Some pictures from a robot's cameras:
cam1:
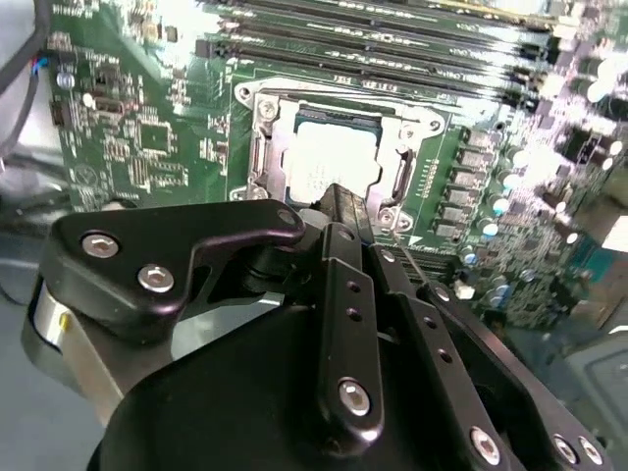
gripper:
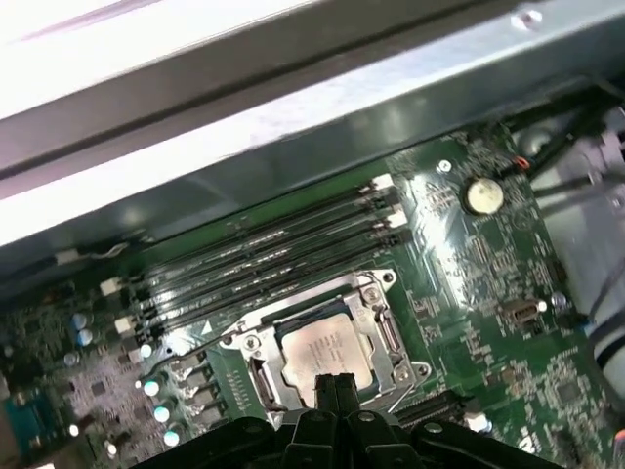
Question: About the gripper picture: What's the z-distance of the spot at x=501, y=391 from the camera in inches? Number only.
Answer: 8.6

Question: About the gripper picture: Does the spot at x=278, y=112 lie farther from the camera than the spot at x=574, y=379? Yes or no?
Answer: No

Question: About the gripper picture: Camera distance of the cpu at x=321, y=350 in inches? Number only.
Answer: 8.1

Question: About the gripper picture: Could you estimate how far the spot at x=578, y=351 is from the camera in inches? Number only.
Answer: 8.7

